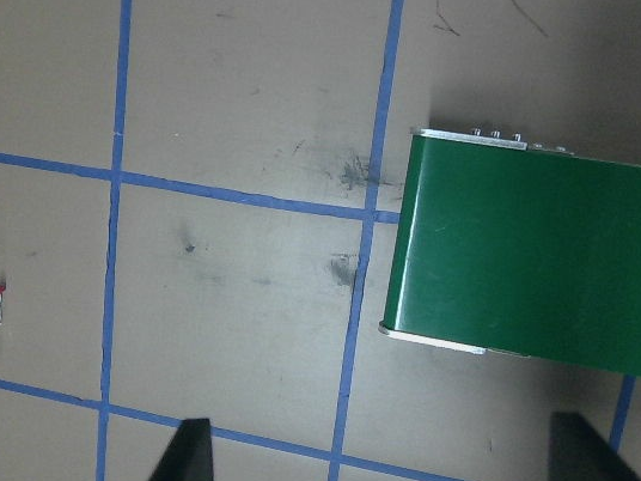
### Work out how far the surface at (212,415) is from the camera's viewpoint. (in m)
0.555

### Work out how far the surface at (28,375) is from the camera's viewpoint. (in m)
0.588

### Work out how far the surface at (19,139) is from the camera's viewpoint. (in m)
0.540

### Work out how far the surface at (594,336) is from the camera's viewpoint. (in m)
0.400

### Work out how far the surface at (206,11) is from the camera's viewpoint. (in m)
0.482

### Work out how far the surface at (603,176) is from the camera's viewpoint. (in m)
0.379

